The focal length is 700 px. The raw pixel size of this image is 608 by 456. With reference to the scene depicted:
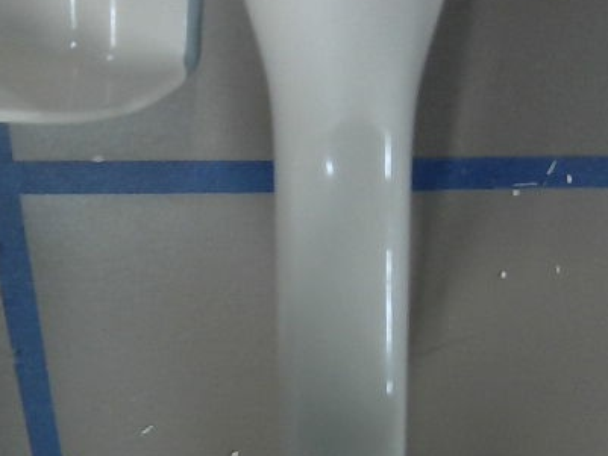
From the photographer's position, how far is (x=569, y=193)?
0.21 metres

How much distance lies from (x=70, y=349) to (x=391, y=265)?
0.439 ft

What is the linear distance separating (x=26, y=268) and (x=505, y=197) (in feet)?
0.46

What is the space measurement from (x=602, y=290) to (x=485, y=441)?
6.8cm

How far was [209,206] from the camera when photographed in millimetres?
200

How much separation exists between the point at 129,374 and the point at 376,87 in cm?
14.5

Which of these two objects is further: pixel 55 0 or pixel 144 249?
pixel 144 249

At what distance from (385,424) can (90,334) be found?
0.12 meters

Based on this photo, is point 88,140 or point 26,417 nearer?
point 88,140

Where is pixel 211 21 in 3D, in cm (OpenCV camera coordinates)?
(-2.3, -5.2, 17.8)

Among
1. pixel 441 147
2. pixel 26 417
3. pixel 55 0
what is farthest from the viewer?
pixel 26 417

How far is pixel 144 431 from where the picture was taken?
9.13 inches

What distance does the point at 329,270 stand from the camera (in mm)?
118

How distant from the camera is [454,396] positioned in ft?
0.78

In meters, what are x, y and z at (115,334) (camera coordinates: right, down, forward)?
(-0.058, 0.033, 0.215)

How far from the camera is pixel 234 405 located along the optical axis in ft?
0.76

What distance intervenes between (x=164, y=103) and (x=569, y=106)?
0.11 meters

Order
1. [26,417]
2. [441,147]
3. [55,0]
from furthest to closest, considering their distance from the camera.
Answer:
[26,417] → [441,147] → [55,0]

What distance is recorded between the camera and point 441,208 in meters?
0.21

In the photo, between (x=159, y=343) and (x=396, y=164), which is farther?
(x=159, y=343)

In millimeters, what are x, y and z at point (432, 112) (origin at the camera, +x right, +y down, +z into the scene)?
(35, -31, 194)

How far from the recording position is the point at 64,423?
0.23 metres

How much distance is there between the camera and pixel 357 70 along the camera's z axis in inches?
4.42
